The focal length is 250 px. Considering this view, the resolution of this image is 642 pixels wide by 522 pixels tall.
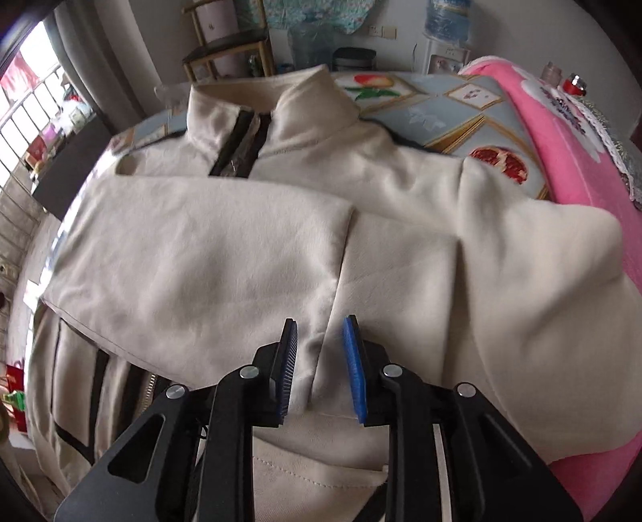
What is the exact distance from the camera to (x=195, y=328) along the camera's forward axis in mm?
133

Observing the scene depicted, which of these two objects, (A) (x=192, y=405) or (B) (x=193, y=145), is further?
(B) (x=193, y=145)

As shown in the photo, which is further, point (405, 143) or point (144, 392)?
point (405, 143)

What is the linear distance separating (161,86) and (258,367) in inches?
60.07

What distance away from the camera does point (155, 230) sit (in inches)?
6.82

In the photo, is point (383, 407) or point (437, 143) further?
point (437, 143)

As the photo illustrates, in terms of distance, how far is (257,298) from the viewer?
14.0 centimetres

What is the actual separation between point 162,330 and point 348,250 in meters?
0.127

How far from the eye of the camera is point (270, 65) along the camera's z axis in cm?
83.2

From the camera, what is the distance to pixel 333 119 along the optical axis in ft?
0.588

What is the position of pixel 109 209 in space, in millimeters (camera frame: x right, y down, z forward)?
(-237, -63, 200)

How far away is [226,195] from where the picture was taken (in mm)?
170

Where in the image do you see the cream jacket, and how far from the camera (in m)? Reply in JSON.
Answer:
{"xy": [280, 240], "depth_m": 0.150}

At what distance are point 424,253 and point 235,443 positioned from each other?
0.128 meters

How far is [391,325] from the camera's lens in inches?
4.77

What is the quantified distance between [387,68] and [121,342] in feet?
5.973

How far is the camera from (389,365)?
7.8 centimetres

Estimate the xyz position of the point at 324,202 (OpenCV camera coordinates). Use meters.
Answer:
(0.004, -0.040, 0.151)
